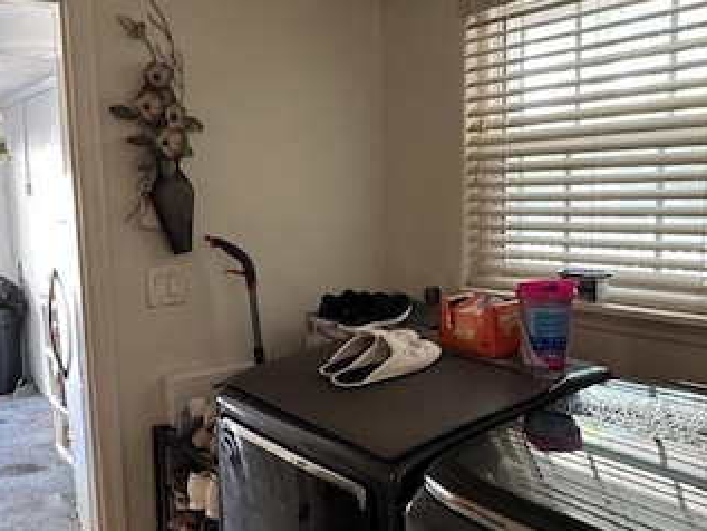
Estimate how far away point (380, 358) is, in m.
1.804
